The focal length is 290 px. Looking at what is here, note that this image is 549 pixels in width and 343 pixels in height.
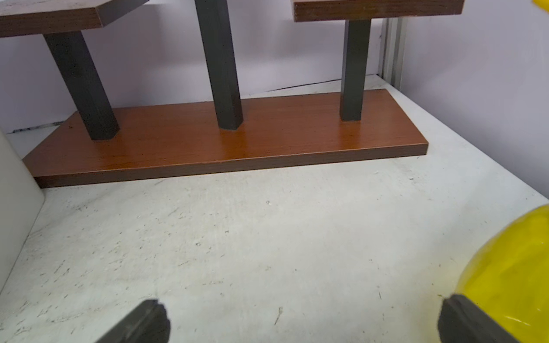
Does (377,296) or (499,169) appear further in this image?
(499,169)

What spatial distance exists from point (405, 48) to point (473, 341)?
1.602 ft

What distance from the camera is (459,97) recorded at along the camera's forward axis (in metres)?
0.376

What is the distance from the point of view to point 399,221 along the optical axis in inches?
10.39

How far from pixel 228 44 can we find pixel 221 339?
0.873 feet

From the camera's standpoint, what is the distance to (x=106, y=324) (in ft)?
0.732

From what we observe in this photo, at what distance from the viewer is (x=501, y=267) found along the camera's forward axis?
0.128 m

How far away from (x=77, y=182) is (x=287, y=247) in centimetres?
24.7

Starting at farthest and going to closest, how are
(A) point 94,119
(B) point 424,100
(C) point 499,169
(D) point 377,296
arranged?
(B) point 424,100 > (A) point 94,119 > (C) point 499,169 > (D) point 377,296

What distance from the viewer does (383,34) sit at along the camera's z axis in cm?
48.5

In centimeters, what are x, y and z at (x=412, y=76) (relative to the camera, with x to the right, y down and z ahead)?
(23.3, -14.9, 46.2)

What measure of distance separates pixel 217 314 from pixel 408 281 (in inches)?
5.56

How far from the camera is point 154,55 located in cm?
43.3

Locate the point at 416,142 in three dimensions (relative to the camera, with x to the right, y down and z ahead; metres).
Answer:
(0.167, -0.032, 0.329)

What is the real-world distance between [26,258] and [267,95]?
0.345m

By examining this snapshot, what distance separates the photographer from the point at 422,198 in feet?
0.926

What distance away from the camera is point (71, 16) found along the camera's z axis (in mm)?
245

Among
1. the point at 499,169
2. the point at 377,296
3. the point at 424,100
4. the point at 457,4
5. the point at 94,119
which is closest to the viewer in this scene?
the point at 377,296

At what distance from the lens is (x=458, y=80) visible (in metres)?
0.373

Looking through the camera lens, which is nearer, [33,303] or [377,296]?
[377,296]

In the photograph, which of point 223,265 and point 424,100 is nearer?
point 223,265

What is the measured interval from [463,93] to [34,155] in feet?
1.770

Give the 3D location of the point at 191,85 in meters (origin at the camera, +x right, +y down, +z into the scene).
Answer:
(-0.127, -0.127, 0.464)
